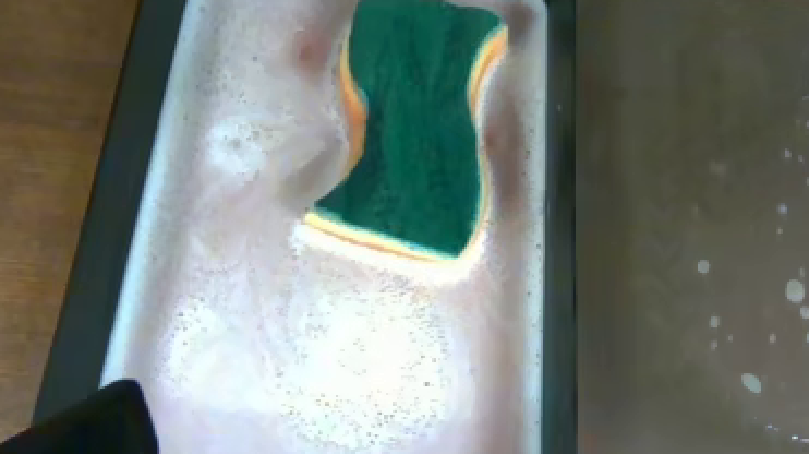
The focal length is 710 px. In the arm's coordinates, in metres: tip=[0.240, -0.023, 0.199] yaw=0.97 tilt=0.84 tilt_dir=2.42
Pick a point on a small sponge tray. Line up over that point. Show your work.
Small sponge tray: pixel (136, 99)
Spot straight below the gripper: (435, 436)
Gap right in the image ≈ -0.137 m
Gap up in the image ≈ 0.135 m
Image right, in the arm's axes = (cos(yaw), sin(yaw)) = (cos(0.97), sin(0.97)) = (0.565, 0.825)
Image up, in the arm's axes = (-sin(yaw), cos(yaw)) = (-0.825, 0.565)
Move = gap right × image right + gap up × image up = -0.137 × (0.565, 0.825) + 0.135 × (-0.825, 0.565) = (-0.189, -0.037) m
Target = tip + move = (0.240, -0.023) + (-0.189, -0.037) = (0.051, -0.060) m
Distance to move = √((-0.189)² + (-0.037)²) = 0.193 m
Already lined up (within 0.02 m)? 0.193 ≥ 0.02, so no
